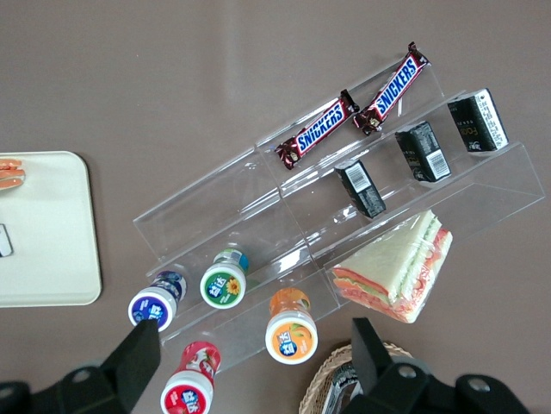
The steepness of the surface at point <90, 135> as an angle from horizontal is 0°.
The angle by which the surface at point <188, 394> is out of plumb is 85°.
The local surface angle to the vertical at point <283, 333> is 81°.
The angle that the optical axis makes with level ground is 81°.
